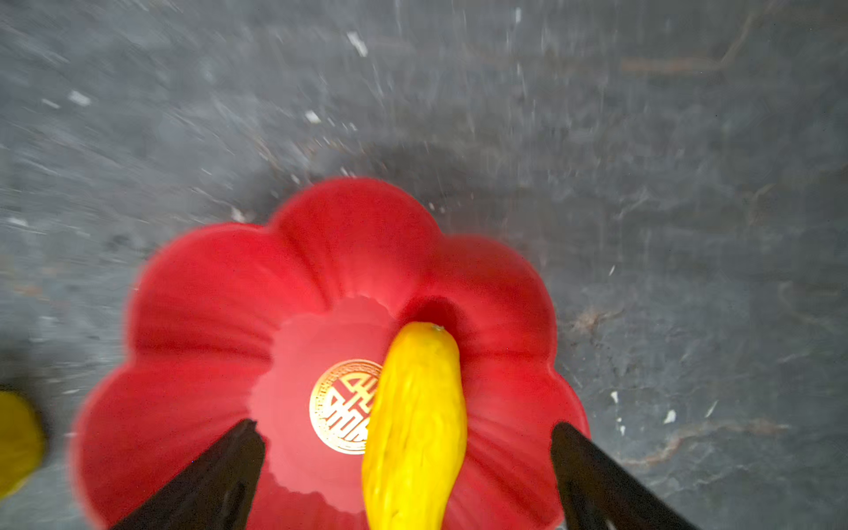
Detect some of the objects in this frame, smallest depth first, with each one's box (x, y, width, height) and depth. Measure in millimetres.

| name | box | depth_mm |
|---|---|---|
| yellow banana | [362, 322, 105, 208] | 146 |
| red flower-shaped bowl | [71, 179, 517, 351] | 187 |

